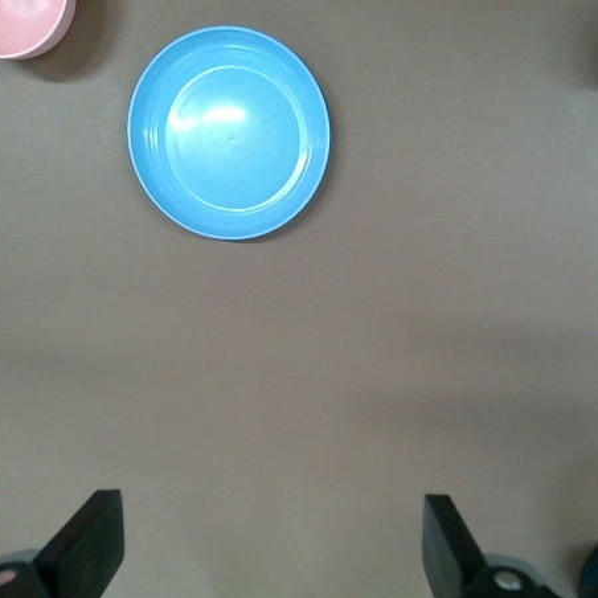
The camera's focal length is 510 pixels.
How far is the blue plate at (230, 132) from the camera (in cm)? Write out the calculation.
Physical size ~ 20.1 cm
Edges: (229, 27), (229, 240)
Apparent size = 240 - 27 = 213 px
Depth = focal length * physical size / apparent size = 510 * 20.1 / 213 = 48.1 cm
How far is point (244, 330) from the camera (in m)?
0.569
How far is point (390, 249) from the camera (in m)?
0.543
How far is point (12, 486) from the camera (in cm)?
62.4
